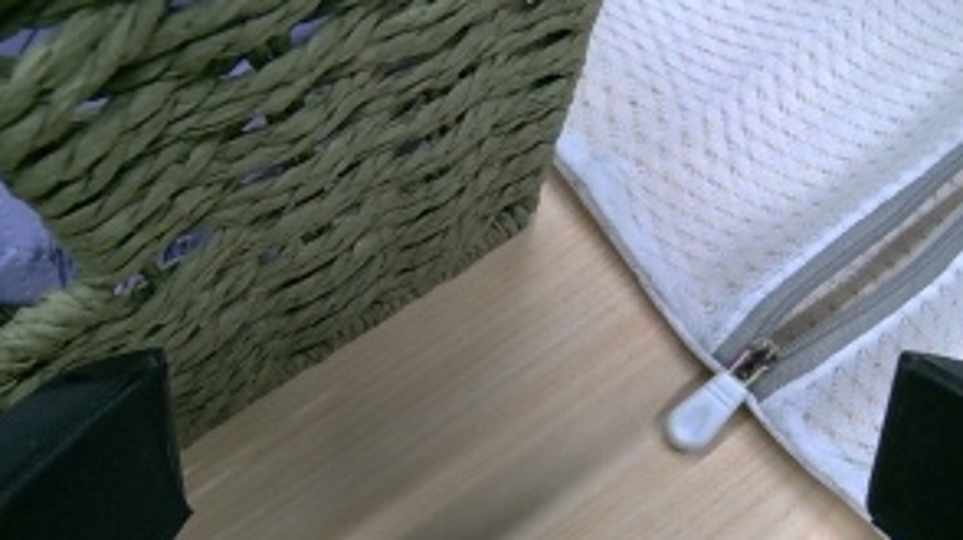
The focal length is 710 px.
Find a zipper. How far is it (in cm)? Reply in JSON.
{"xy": [768, 364], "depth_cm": 16.7}
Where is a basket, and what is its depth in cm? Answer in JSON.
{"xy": [352, 198], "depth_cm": 11.5}
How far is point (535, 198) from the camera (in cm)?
16.7
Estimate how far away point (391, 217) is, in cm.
13.0
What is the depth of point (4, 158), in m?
0.066
